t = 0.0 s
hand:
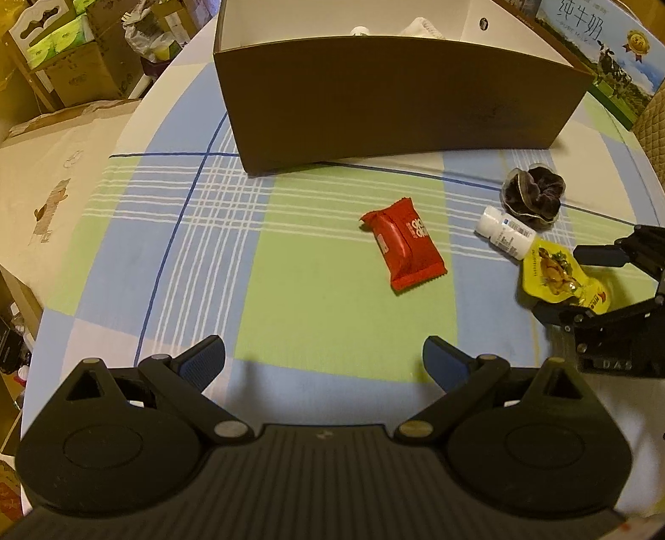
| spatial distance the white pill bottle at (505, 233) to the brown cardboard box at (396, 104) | 13 cm |
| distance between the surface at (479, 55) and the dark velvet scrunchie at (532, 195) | 12 cm |
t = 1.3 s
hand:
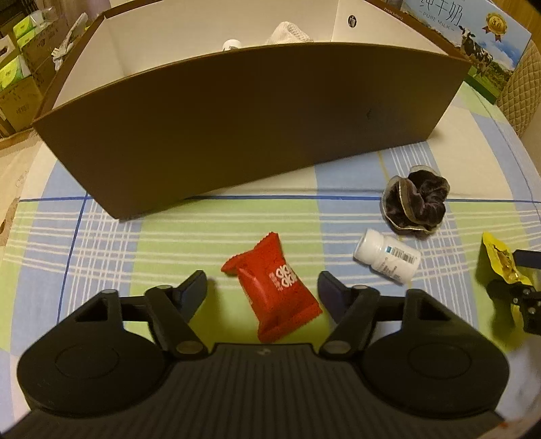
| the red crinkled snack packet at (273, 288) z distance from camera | 15 cm |
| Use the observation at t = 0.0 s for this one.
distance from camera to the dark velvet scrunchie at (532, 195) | 22 cm |
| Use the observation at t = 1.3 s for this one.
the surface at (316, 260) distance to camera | 18 cm |
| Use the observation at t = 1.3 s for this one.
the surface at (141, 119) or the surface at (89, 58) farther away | The surface at (89, 58) |
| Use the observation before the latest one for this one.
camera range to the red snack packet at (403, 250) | 21 cm |
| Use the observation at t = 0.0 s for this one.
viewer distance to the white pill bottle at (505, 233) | 22 cm |
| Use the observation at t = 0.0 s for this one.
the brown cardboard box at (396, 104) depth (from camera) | 21 cm |
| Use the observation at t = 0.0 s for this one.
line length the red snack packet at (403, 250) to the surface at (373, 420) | 11 cm |
